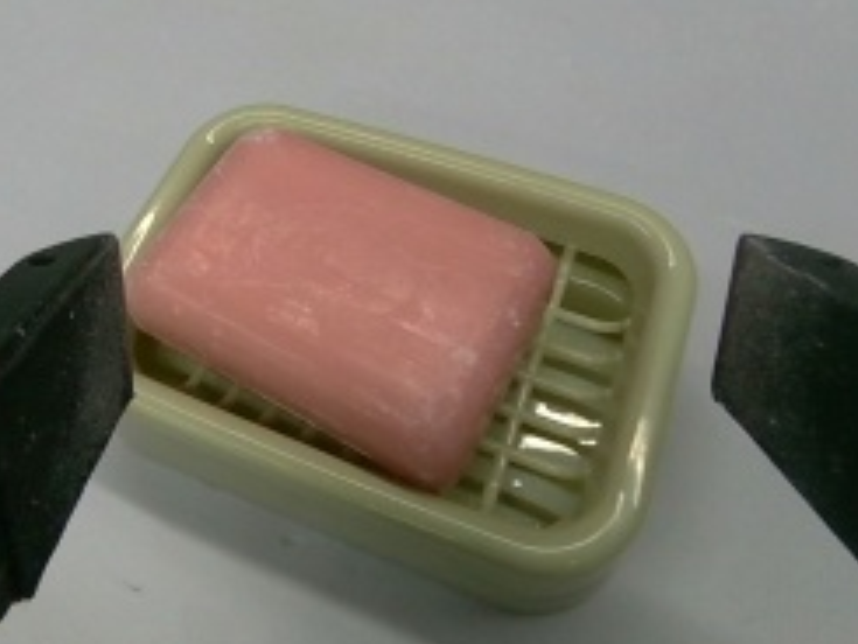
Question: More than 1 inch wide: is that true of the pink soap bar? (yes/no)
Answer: yes

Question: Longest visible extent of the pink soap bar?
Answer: It comes to about 3.0 inches.

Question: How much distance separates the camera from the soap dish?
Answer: It's about 5.3 inches away.

